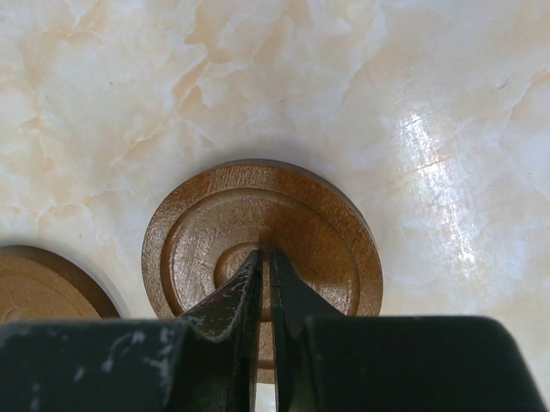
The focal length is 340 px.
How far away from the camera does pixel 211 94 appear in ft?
0.456

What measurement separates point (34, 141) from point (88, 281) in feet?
0.247

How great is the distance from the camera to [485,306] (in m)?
0.146

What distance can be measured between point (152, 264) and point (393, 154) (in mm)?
117

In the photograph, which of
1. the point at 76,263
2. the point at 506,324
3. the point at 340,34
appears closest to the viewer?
the point at 340,34

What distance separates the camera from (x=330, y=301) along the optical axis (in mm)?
149

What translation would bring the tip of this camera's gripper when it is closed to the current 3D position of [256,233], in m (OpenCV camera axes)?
(-0.004, -0.010, -0.004)

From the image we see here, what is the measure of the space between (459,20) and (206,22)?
93mm

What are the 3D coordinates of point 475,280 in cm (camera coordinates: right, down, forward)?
(8.6, 3.1, 14.3)

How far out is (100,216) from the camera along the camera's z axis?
0.548 feet

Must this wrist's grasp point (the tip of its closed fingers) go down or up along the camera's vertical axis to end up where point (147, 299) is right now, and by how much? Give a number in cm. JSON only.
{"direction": "down", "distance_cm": 2.8}

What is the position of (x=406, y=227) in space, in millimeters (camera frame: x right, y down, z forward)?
(56, 8, 142)

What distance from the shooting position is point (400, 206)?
0.139 meters

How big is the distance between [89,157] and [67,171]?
15 mm

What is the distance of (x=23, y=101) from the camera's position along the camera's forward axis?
15.5cm

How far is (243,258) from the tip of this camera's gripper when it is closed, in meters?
0.010

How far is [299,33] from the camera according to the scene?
12.6cm

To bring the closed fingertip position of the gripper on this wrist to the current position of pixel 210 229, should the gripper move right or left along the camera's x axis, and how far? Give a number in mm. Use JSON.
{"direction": "left", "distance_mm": 25}

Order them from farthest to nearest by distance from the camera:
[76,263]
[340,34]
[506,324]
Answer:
[76,263]
[506,324]
[340,34]

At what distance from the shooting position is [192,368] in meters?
0.038

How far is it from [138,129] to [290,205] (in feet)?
0.249

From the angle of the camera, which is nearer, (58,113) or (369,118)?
(369,118)

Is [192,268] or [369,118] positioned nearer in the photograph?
[369,118]

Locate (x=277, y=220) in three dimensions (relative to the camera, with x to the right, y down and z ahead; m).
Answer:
(0.001, 0.005, 0.142)

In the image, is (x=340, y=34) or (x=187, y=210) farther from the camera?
(x=187, y=210)

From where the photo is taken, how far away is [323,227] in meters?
0.139

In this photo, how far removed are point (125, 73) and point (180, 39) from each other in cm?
2.9
